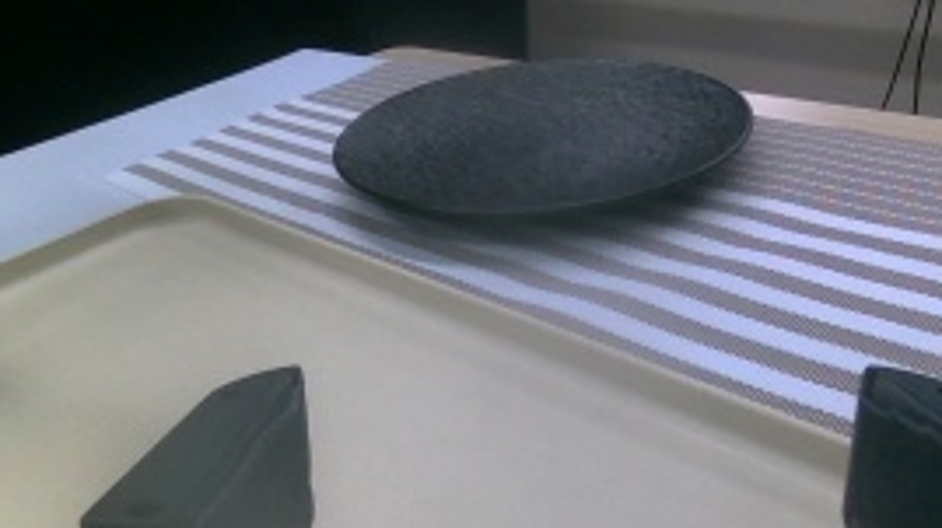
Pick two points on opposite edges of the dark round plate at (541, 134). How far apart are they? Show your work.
True size ≈ 20.2 cm
Edge pixels: (333, 149), (749, 127)
Apparent size = √((749 − 333)² + (149 − 127)²) = 417 px
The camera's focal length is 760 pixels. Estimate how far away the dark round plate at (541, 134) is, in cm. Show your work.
Distance = focal length × true size ÷ apparent size = 760 × 20.2 ÷ 417 = 36.8 cm
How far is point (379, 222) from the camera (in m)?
0.356
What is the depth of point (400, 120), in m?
0.424
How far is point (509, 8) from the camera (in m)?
1.359
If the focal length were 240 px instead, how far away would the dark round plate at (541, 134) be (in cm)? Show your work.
Distance = focal length × true size ÷ apparent size = 240 × 20.2 ÷ 417 = 11.6 cm
